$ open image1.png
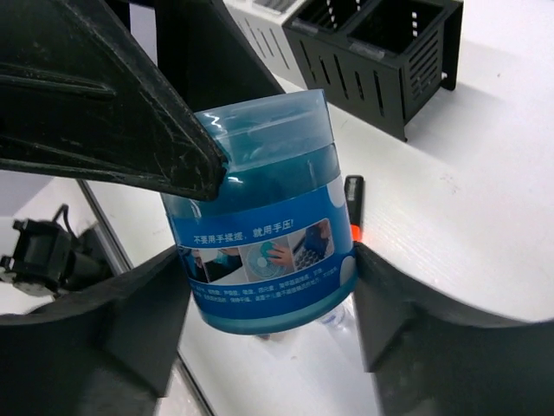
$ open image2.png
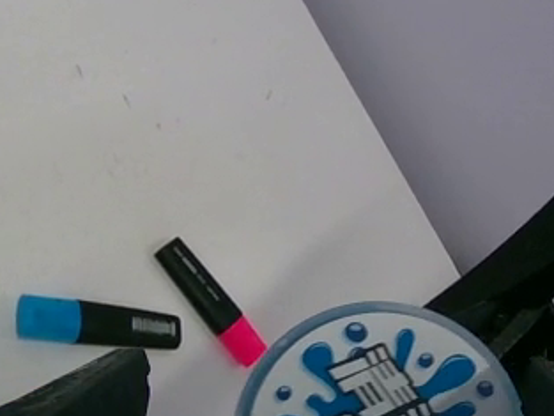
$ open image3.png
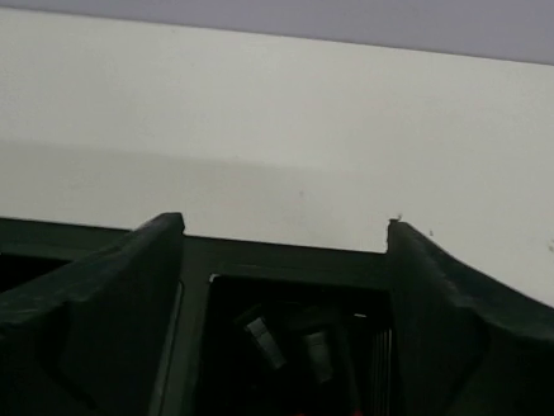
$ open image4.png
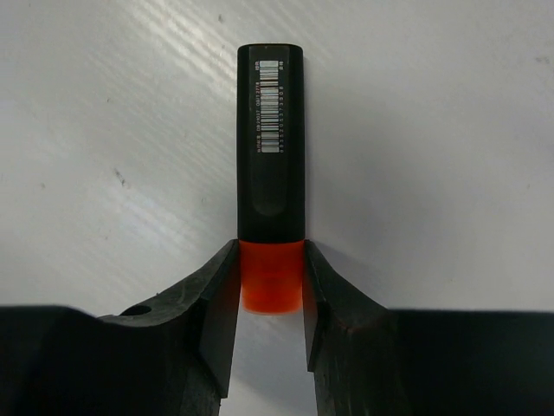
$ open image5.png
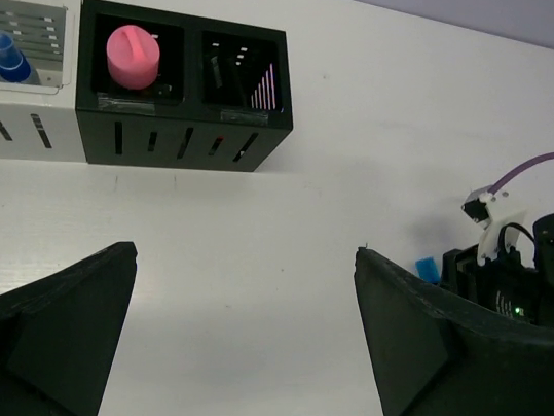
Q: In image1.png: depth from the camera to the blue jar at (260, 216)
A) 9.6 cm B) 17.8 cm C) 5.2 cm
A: A
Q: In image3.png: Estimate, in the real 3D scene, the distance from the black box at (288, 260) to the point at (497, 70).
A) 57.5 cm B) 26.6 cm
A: B
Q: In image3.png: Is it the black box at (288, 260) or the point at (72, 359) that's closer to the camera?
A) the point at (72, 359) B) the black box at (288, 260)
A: A
